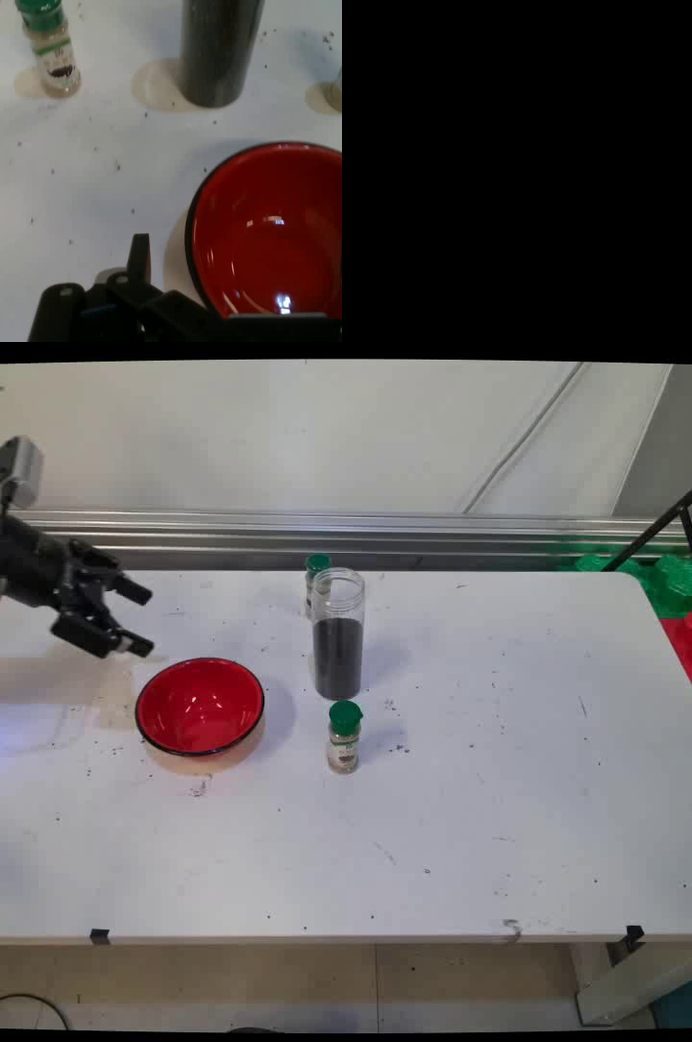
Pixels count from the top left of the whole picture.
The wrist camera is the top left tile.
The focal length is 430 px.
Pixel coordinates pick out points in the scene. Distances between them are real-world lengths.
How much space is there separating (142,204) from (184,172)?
4.8 cm

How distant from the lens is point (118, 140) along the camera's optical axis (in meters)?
0.398

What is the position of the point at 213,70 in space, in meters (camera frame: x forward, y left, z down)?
(0.371, -0.036, -0.087)

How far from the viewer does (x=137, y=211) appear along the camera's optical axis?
36.4 cm

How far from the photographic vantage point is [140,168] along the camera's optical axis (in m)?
0.384

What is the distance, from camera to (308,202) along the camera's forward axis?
0.348m

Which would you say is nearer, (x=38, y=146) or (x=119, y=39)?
(x=38, y=146)

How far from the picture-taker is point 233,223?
1.140ft

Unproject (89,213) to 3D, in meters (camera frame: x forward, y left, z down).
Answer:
(0.363, 0.069, 0.037)

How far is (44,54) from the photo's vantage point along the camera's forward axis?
37.1 centimetres

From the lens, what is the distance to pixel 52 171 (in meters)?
0.383

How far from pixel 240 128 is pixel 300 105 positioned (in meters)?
0.065

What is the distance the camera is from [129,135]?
15.78 inches

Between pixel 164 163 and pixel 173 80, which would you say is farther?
pixel 173 80

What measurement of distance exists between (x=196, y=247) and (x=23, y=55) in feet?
0.938

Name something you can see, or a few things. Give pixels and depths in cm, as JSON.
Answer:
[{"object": "bowl", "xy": [290, 221], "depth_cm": 35.5}]

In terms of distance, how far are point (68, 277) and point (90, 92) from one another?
18.2 centimetres

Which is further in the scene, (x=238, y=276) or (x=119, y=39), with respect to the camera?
(x=119, y=39)
